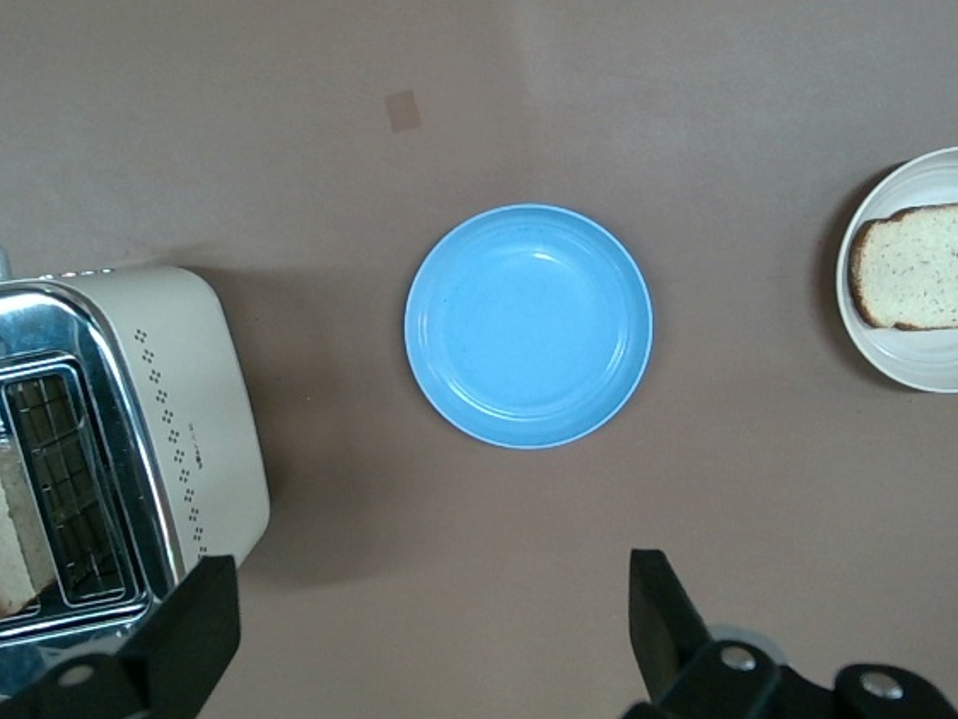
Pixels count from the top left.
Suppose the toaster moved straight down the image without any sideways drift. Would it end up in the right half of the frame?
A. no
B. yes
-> A.
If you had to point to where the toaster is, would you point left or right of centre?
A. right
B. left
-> B.
